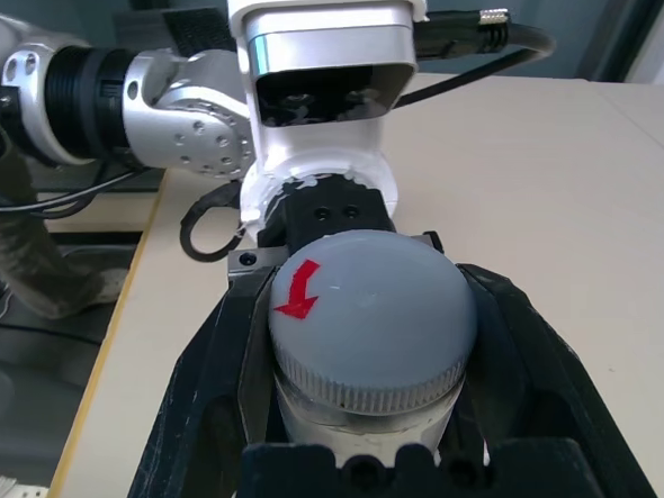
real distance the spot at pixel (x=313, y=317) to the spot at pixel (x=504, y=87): 26.9 inches
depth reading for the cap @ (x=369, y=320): 4.0 inches
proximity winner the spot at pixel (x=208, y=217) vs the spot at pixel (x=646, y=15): the spot at pixel (x=208, y=217)
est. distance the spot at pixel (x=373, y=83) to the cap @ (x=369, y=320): 3.3 inches
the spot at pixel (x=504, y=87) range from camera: 26.6 inches
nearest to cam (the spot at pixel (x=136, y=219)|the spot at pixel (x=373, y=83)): the spot at pixel (x=373, y=83)
